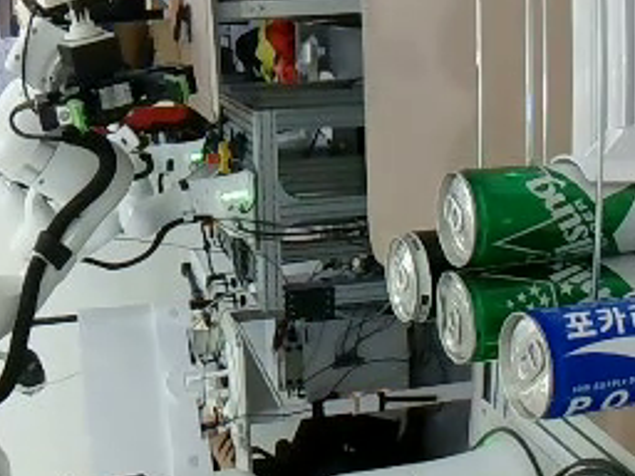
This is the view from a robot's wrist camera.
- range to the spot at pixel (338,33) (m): 3.55
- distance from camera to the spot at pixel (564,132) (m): 0.63
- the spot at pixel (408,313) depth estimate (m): 0.56
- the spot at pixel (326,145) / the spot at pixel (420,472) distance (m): 2.04
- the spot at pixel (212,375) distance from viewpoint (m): 2.85
